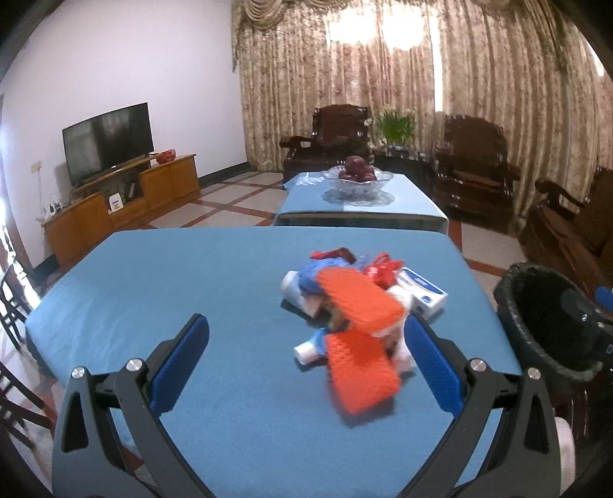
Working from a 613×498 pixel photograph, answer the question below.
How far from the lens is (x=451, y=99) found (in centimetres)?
191.1

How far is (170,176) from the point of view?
2479mm

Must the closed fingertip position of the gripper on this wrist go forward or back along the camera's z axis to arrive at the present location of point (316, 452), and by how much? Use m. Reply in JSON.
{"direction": "forward", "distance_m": 0.061}

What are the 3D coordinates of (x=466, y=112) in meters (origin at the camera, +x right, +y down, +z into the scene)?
(1.809, -1.594, 1.885)

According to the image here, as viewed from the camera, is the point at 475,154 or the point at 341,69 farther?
the point at 341,69

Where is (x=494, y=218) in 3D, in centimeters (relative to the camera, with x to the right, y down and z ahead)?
(168.4, -30.1, 162.2)

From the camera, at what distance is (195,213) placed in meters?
2.386

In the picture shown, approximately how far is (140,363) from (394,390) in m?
0.247

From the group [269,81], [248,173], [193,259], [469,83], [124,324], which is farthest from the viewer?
[248,173]

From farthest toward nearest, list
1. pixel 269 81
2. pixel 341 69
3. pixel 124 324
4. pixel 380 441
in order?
1. pixel 269 81
2. pixel 341 69
3. pixel 124 324
4. pixel 380 441

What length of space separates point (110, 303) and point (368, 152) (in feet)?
8.598

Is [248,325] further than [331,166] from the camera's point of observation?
No

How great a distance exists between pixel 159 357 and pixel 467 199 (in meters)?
2.263

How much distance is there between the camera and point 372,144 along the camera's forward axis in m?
2.697

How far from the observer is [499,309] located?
32.8 cm

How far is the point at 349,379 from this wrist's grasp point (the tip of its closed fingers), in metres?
0.156

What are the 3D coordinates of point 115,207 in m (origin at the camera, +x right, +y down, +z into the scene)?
(-2.200, -0.513, 1.996)

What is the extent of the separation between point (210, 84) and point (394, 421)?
4224 millimetres

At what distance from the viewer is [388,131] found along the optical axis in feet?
6.667

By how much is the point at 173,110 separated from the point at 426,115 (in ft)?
10.873

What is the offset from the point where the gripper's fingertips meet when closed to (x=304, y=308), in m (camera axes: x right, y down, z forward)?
(-0.006, 0.057, 0.246)

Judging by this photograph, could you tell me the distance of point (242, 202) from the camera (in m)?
2.550

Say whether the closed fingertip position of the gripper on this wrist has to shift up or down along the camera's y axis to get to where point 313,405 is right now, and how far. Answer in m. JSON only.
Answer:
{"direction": "down", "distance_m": 0.155}

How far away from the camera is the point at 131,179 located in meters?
2.239

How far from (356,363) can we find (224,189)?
333.6 centimetres

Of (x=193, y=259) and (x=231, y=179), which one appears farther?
(x=231, y=179)

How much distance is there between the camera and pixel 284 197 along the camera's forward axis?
2579mm
